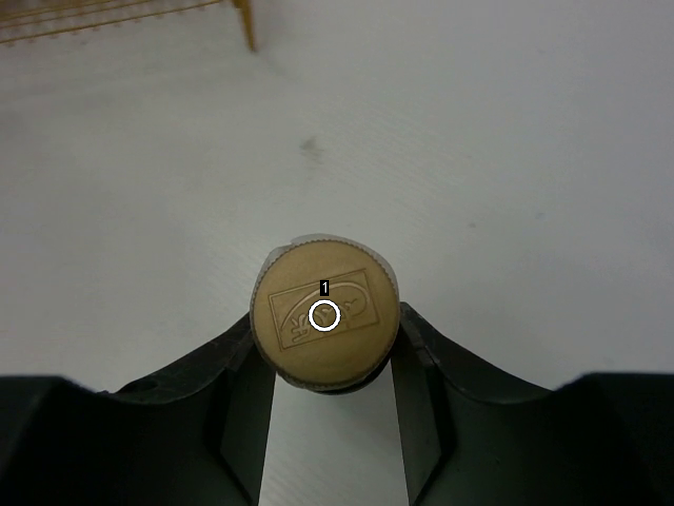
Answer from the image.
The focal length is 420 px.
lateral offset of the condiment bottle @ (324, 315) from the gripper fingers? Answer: left: 0.2 centimeters
